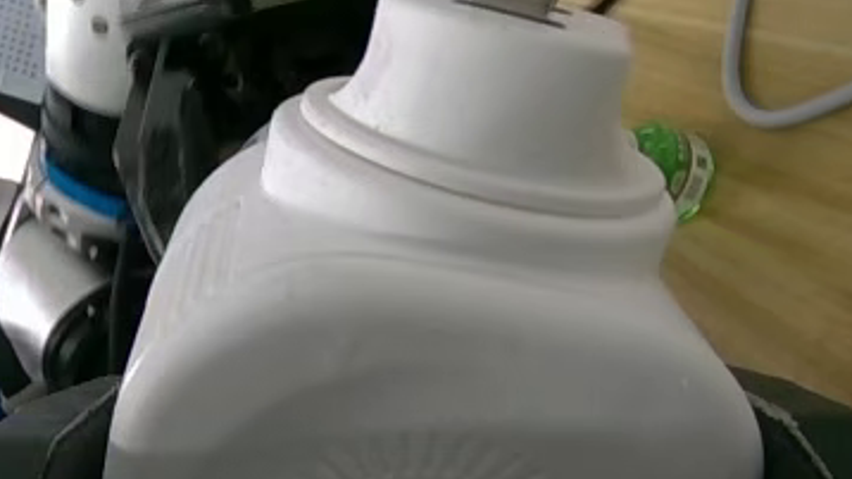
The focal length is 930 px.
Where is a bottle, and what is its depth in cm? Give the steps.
Pixel: (684, 158)
Edge pixels: (660, 124), (703, 201)
Size in pixels = sqrt((703 - 660)**2 + (201 - 124)**2) = 88 px
Actual size ~ 4.0 cm
Distance from the camera = focal length * actual size / size in pixels = 930 * 4.0 / 88 = 42.3 cm
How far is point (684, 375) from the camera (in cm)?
7.3
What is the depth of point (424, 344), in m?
0.071
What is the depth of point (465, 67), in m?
0.071
